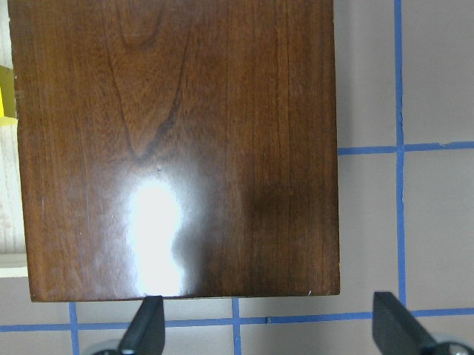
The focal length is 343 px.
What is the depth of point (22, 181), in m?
0.285
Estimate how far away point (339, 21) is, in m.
0.477
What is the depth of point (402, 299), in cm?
50.2
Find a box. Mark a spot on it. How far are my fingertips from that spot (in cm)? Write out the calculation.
Where the fingertips would meet: pixel (265, 301), depth ≈ 16.0 cm
Box: pixel (177, 148), depth ≈ 28.1 cm
Ahead = object depth − fingertip depth = 28.1 − 16.0 = 12.1 cm
Right of the fingertips ≈ -6.3 cm
Down from the fingertips ≈ -8.2 cm
Straight-line distance = √(ahead² + right² + down²) = √(12.1² + (-6.3)² + (-8.2)²) = 15.9 cm
